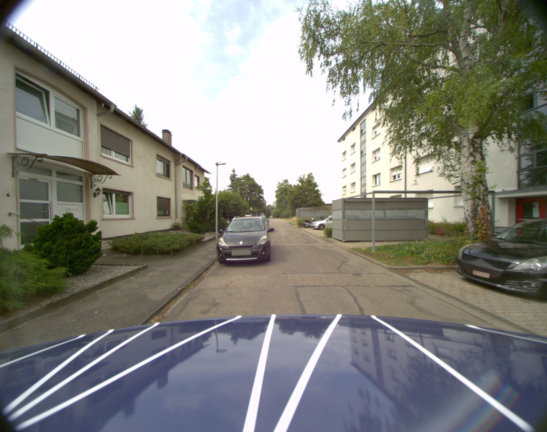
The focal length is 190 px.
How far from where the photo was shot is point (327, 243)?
10.8 metres

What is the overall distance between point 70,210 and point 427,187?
67.0ft

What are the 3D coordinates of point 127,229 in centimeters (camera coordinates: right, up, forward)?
(-745, -69, 1000)

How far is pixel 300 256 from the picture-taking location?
7569 mm

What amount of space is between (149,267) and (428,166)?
1892cm

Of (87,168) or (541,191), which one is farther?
(541,191)

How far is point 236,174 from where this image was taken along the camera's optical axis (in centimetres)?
4865

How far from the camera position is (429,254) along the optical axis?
6161mm

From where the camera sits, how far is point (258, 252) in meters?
5.66

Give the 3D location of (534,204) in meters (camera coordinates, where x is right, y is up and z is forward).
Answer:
(12.19, 0.52, 8.98)

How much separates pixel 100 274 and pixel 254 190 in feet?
136

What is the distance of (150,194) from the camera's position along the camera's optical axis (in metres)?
12.0

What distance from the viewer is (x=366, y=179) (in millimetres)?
25921

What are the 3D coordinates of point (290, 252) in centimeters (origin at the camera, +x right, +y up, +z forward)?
(78, -159, 847)

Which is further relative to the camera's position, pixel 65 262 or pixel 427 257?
pixel 427 257

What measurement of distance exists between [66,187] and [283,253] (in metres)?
7.89

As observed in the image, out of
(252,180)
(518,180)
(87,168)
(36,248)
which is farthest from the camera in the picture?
(252,180)

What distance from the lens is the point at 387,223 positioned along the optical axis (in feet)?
32.7

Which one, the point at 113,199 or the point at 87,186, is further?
the point at 113,199

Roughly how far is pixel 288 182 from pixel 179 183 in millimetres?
45263

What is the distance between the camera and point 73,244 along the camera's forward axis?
156 inches

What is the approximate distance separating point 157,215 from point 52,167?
7.13 m

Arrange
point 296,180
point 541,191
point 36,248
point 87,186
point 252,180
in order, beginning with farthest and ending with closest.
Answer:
point 252,180 → point 296,180 → point 541,191 → point 87,186 → point 36,248
